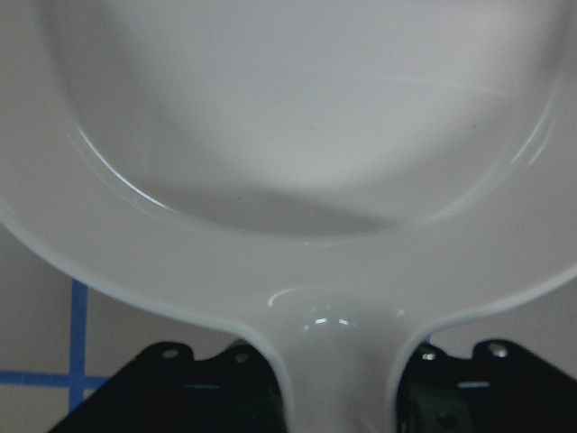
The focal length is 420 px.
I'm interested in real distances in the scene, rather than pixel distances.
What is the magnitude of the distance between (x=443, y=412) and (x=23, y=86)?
17.4 cm

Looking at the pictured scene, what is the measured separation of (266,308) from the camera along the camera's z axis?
0.13 metres

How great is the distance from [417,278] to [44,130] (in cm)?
14.9

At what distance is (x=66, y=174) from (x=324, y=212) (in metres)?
0.10

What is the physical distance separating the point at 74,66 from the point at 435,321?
0.16 metres

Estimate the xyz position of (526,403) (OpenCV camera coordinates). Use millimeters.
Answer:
(50, 41, 91)

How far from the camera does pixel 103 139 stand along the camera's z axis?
0.567 ft

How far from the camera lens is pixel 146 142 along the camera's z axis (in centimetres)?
17.4

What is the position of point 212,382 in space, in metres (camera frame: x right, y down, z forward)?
(-0.020, 0.040, 0.100)

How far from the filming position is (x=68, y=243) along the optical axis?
0.14 m

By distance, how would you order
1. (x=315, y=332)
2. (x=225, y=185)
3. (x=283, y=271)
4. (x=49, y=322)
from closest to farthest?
1. (x=315, y=332)
2. (x=283, y=271)
3. (x=225, y=185)
4. (x=49, y=322)

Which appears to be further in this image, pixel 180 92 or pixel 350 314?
pixel 180 92

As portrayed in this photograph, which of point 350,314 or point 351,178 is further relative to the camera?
point 351,178

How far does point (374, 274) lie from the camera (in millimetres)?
151

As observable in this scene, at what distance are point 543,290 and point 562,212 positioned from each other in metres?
0.04

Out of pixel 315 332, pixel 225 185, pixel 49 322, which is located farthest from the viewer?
pixel 49 322

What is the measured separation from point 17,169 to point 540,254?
18.5 cm

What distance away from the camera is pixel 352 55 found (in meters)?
0.17

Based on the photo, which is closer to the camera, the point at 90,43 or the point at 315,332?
the point at 315,332

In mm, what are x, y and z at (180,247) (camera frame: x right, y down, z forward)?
(-44, 12, 159)

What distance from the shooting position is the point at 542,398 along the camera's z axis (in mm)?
92

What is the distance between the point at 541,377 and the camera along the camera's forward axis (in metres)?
0.10

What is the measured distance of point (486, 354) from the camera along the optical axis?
0.10 meters
